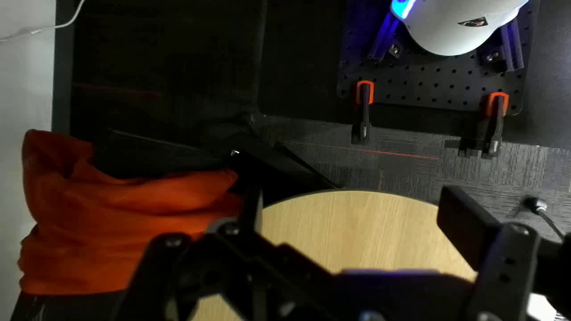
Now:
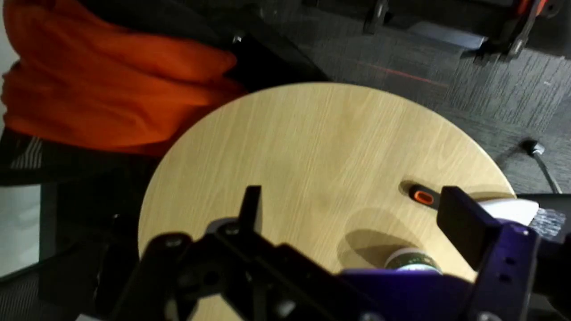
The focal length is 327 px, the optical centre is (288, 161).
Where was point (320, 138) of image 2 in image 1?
[329, 245]
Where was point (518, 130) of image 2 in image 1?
[515, 189]
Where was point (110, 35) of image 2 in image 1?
[123, 190]
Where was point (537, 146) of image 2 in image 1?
[539, 203]
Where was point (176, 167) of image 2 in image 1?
hidden
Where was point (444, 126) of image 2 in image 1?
hidden
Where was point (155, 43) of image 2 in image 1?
[164, 186]
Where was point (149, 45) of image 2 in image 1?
[158, 189]
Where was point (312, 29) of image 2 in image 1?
[300, 126]
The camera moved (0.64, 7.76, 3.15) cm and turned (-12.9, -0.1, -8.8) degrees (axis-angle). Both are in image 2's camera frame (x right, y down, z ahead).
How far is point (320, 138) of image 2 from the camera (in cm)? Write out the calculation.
Match in image 1: (329, 245)
Lens distortion: small
Without the rotation = (329, 245) rotated by (12.9, 0.1, 8.8) degrees = (321, 175)
Disparity in y = 175 - 138 = 37 px
Pixels from centre = 175 - 161 = 14 px
Depth = (focal length * move down - pixels from centre * move ahead) / disparity = (327 * 7.76 - 14 * 3.15) / 37 = (2537.52 - 44.1) / 37 = 2493.42 / 37 = 67.4 cm
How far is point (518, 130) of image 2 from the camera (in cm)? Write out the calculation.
Match in image 1: (515, 189)
Lens distortion: small
Without the rotation = (515, 189) rotated by (12.9, 0.1, 8.8) degrees = (513, 150)
Disparity in y = 150 - 130 = 20 px
Pixels from centre = 150 - 161 = -11 px
Depth = (focal length * move down - pixels from centre * move ahead) / disparity = (327 * 7.76 - (-11) * 3.15) / 20 = (2537.52 - (-34.65)) / 20 = 2572.17 / 20 = 128.6 cm
